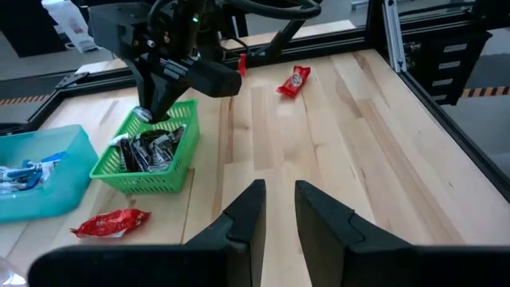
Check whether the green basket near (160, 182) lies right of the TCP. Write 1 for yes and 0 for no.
0

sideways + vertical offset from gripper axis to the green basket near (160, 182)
left: 5.3 inches; down: 3.9 inches

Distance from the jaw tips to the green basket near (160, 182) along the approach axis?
7.7 inches

